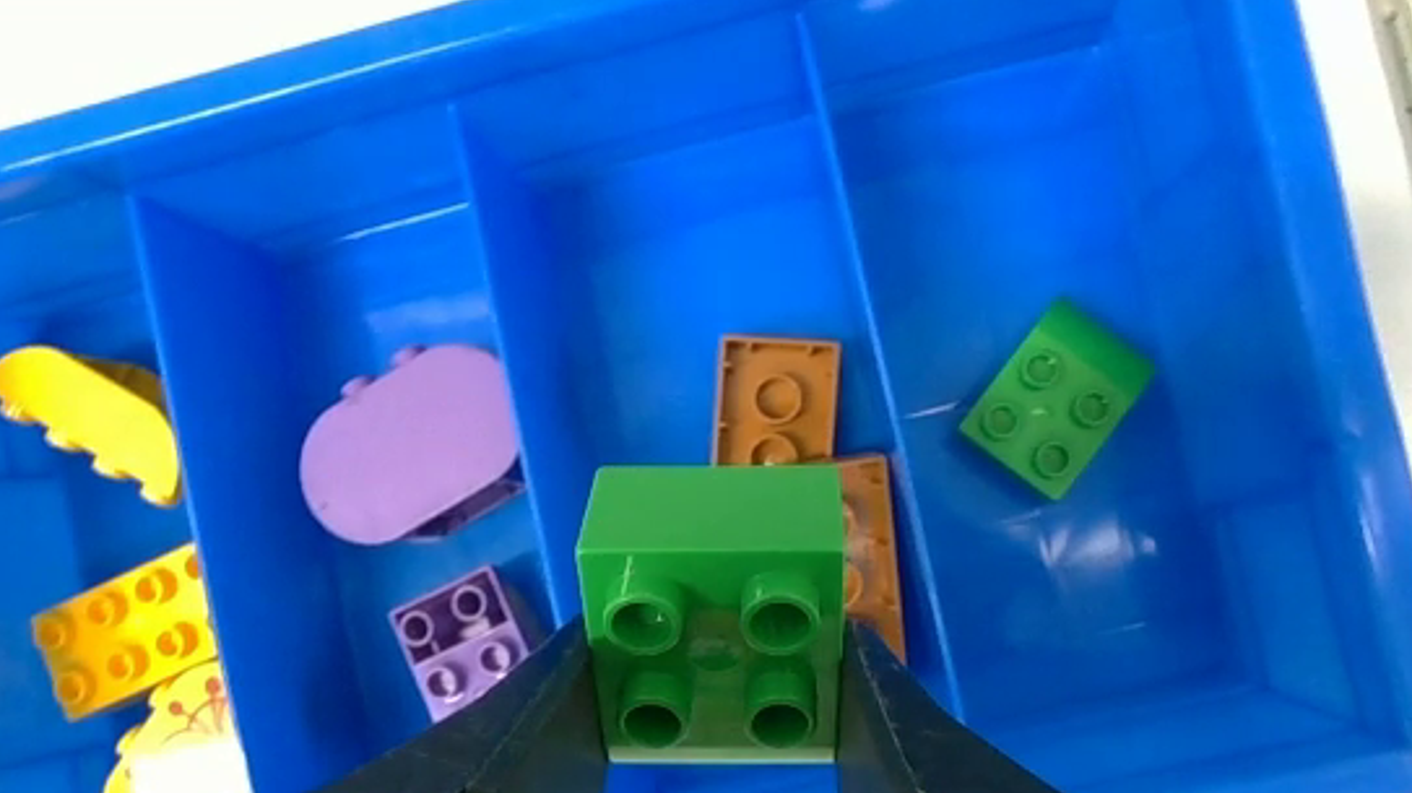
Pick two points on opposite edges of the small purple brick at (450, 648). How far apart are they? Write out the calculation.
Physical span ≈ 3.3 cm
Endpoints: (411, 667), (519, 615)
Span in pixels = sqrt((519 - 411)^2 + (667 - 615)^2) = 120 px
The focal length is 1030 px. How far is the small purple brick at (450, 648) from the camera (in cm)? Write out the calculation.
Distance = focal length * physical span / span in pixels = 1030 * 3.3 / 120 = 28.3 cm
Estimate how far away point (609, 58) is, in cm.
22.6
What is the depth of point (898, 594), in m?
0.262
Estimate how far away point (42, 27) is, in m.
0.308
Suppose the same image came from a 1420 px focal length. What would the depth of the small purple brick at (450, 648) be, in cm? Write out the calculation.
Distance = focal length * physical span / span in pixels = 1420 * 3.3 / 120 = 39.0 cm
